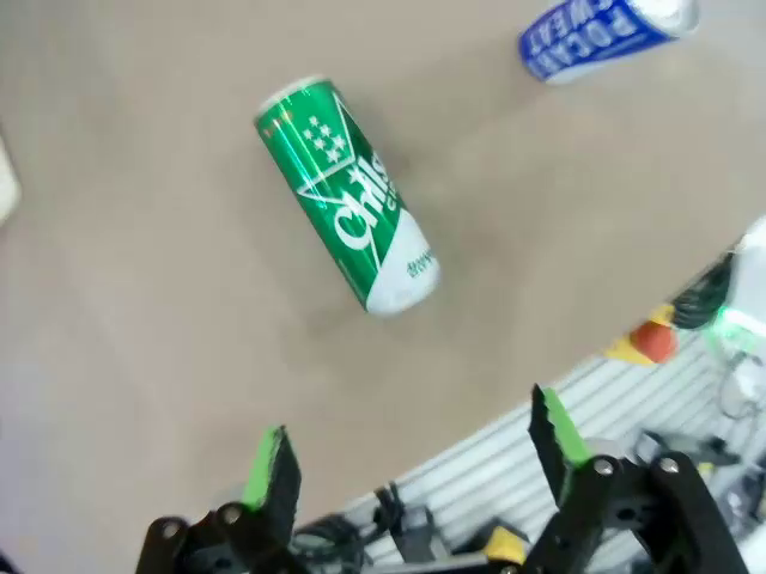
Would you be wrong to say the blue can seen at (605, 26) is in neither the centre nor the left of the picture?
no

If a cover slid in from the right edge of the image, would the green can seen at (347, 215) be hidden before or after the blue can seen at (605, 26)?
after

